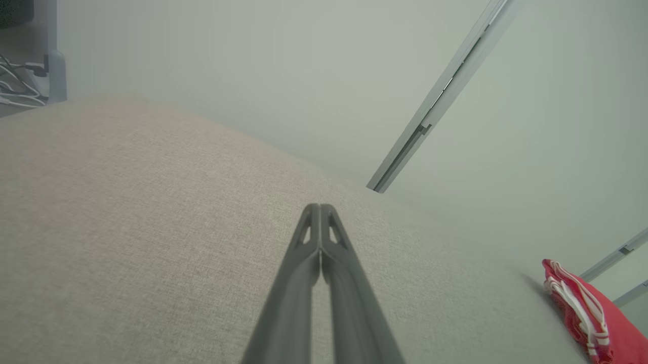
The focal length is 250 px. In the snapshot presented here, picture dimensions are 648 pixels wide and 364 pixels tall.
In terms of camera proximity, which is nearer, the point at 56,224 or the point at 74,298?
the point at 74,298

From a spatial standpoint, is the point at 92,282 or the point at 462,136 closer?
the point at 92,282

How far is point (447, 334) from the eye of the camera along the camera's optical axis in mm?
257

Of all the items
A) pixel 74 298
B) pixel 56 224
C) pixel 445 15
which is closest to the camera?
pixel 74 298

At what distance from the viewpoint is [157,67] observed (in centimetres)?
62.7

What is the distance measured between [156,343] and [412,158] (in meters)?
0.744

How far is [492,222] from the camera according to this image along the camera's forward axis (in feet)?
2.848

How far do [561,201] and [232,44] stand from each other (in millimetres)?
1125

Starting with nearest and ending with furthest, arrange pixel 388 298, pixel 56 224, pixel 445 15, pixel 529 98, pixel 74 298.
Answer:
pixel 74 298 → pixel 56 224 → pixel 388 298 → pixel 445 15 → pixel 529 98

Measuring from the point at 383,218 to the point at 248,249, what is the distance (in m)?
0.234

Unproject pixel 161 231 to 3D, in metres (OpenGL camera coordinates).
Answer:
(-0.136, -0.031, -0.206)

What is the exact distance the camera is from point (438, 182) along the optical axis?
79.7 centimetres

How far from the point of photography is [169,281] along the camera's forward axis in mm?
179

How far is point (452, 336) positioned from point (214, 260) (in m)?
0.250

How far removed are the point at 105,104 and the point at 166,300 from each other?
31.5cm

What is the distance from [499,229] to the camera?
88.3 cm

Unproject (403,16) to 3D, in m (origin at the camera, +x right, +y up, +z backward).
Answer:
(0.187, 0.419, -0.570)

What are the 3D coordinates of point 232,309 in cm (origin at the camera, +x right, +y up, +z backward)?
(-6.8, -8.5, -18.4)

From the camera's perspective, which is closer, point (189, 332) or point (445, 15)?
point (189, 332)

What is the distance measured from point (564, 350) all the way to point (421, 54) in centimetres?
64.8

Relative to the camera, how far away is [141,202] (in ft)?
0.720

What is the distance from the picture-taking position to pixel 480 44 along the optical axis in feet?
1.977

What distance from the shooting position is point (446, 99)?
67.0 cm
